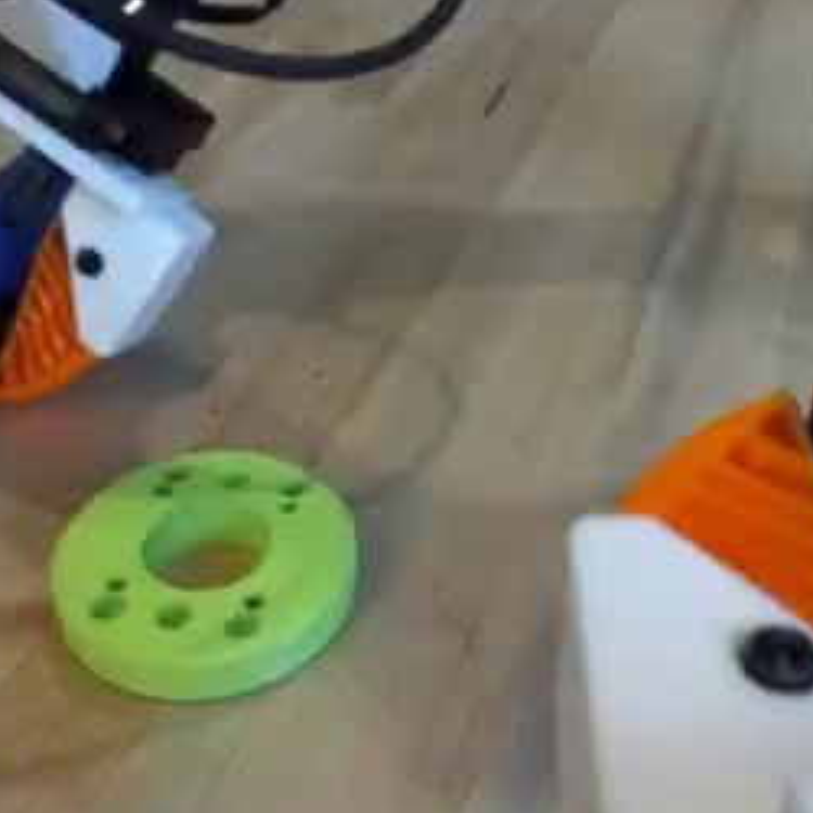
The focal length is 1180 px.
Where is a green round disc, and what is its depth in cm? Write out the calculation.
Location: (206, 551)
Edges: (50, 577), (356, 577)
Apparent size = 356 - 50 = 306 px
Real size ≈ 8.8 cm
Distance = focal length * real size / apparent size = 1180 * 8.8 / 306 = 33.9 cm
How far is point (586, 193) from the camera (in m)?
0.59
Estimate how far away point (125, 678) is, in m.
0.33
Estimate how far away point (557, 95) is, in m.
0.68
